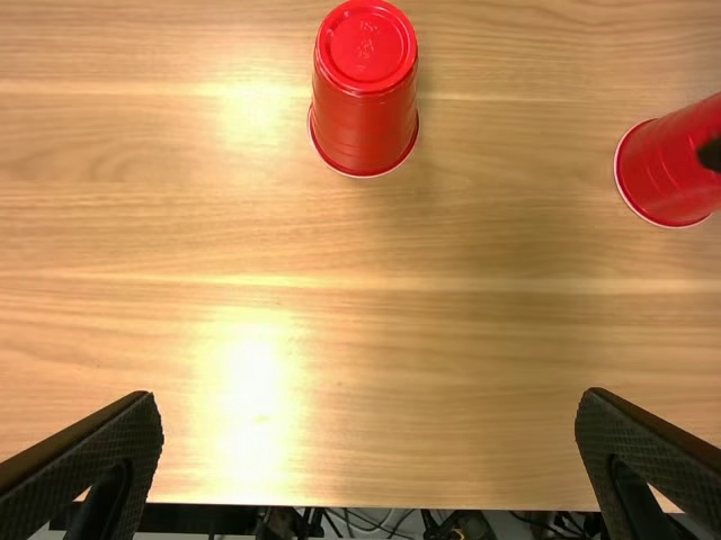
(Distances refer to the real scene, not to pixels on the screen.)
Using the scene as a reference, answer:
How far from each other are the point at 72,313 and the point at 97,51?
22.7cm

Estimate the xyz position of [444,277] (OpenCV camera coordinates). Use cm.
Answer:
(6.6, 0.8, 36.6)

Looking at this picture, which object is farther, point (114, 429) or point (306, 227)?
point (306, 227)

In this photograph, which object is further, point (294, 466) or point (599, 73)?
point (599, 73)

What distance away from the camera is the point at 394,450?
0.352 metres

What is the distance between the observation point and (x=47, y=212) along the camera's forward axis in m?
0.364

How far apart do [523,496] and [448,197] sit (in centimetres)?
25.1

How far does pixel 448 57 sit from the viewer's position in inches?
15.15

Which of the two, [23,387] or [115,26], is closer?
[23,387]

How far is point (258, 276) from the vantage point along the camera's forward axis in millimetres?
363

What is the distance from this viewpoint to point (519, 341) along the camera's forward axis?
1.188 feet

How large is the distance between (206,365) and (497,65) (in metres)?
0.356

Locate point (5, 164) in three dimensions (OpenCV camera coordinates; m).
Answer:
(-0.302, -0.087, 0.367)

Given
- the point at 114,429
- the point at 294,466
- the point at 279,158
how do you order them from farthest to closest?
the point at 279,158, the point at 294,466, the point at 114,429

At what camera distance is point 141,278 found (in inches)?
14.19

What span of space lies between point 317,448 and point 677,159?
34.7cm

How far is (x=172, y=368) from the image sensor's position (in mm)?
354

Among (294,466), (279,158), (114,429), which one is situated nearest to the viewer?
(114,429)

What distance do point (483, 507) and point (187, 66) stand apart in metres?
0.444

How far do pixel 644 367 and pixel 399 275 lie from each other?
0.715 ft

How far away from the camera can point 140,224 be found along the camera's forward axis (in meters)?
0.365

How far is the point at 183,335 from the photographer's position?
35.7 centimetres

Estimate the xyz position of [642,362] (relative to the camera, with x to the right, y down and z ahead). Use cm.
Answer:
(23.1, 7.9, 36.2)
